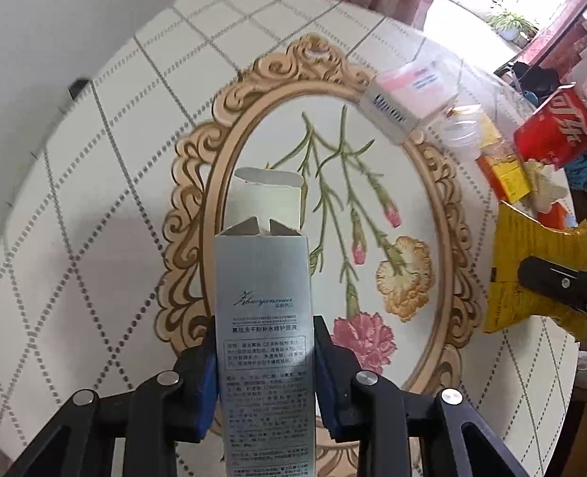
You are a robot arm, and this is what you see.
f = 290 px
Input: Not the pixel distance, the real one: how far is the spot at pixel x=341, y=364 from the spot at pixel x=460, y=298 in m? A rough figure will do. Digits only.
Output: 0.13
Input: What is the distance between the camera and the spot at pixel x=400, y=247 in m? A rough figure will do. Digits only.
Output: 0.17
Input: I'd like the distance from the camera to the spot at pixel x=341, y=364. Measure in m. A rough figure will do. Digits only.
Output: 0.09
